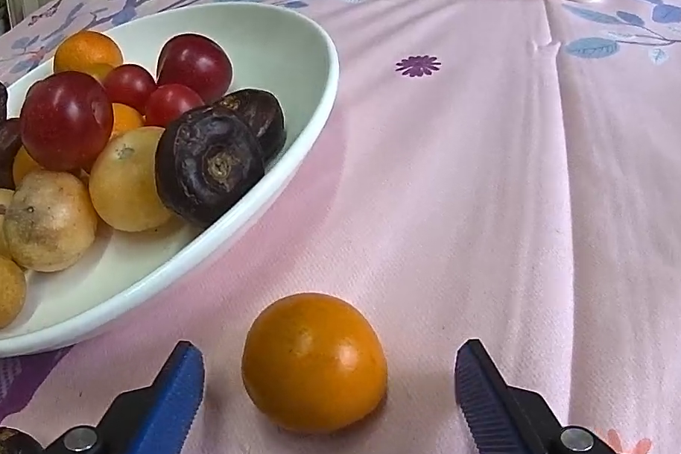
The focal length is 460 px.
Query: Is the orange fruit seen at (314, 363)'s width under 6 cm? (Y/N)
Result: Y
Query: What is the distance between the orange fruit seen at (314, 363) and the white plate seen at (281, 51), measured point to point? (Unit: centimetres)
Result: 17.7 cm
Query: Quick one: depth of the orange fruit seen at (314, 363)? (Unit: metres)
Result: 0.105 m
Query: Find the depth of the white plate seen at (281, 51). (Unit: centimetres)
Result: 22.8 cm
